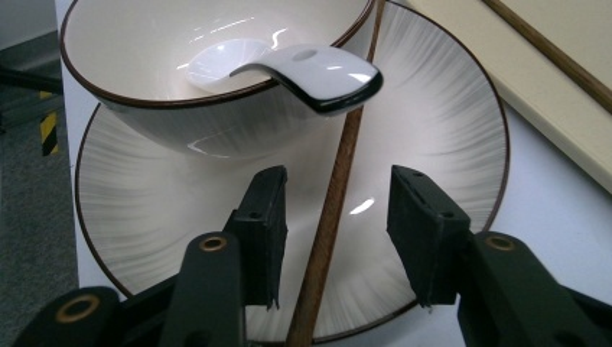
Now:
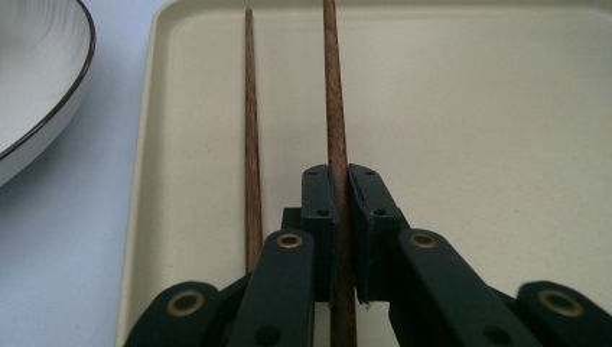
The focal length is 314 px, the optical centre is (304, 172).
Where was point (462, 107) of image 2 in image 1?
out of view
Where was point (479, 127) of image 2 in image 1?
out of view
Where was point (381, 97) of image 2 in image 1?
out of view
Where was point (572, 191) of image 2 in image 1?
out of view
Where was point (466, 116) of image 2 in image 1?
out of view
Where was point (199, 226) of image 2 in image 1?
[599, 146]
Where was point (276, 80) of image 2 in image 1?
[537, 19]
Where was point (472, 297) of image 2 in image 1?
on the gripper
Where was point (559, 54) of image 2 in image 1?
out of view
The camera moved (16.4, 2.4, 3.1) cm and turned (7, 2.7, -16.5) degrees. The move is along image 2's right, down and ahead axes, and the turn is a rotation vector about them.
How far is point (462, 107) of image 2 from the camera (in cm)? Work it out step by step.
In image 1: out of view, so can't triangulate
Depth by eye ≈ 17.4 cm
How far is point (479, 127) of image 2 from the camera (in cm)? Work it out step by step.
In image 1: out of view, so can't triangulate
Depth by eye ≈ 16.5 cm
